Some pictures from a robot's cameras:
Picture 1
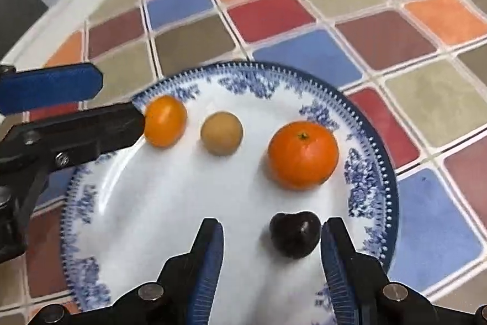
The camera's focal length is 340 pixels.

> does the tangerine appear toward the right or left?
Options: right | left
left
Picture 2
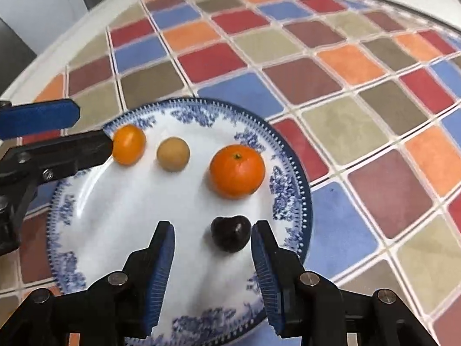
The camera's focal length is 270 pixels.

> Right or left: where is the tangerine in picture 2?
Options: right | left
left
